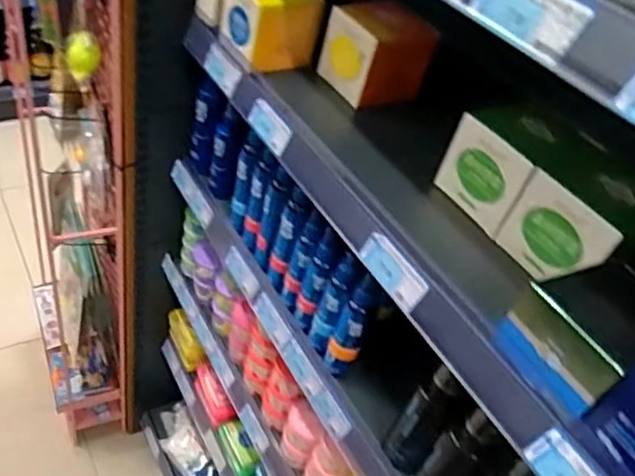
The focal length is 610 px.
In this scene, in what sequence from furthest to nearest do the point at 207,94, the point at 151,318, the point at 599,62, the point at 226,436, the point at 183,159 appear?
the point at 151,318, the point at 226,436, the point at 183,159, the point at 207,94, the point at 599,62

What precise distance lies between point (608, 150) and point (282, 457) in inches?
24.69

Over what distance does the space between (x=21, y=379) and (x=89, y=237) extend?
91.4 centimetres

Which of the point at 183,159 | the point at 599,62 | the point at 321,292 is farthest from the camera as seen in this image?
the point at 183,159

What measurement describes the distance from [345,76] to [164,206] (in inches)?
21.04

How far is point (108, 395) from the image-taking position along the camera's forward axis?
1576mm

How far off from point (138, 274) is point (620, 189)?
3.232 feet

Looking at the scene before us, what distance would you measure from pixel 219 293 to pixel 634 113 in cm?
78.3

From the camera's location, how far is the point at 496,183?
652 mm

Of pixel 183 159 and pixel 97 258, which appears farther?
pixel 97 258

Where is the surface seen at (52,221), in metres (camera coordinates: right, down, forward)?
(-0.686, -0.047, 1.480)

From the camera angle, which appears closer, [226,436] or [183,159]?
[183,159]

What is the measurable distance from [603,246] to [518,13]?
8.05 inches

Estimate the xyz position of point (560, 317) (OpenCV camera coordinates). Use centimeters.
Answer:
(16.6, 5.9, 48.0)

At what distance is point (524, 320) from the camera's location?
1.663 feet

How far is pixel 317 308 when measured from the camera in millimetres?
781

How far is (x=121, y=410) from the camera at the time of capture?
5.413ft

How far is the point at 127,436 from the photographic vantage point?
1.727 m

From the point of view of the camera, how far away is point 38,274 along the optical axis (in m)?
2.560

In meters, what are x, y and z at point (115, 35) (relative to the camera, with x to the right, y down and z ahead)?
(-0.336, -0.334, 0.985)

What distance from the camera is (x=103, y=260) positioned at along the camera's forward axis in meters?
1.320

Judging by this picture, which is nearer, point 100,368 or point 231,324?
point 231,324

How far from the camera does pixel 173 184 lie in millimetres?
1108
